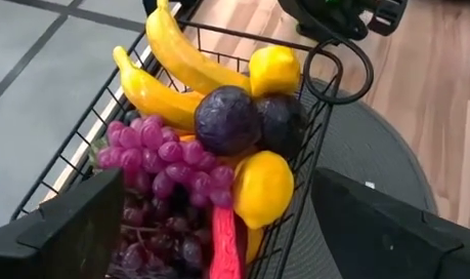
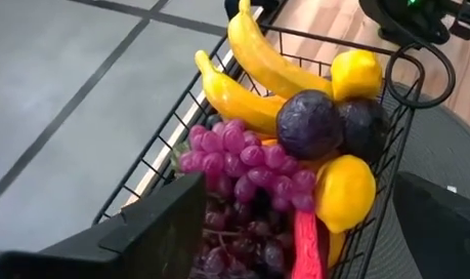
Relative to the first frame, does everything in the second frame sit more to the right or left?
right
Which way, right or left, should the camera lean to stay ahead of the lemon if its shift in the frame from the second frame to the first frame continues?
left
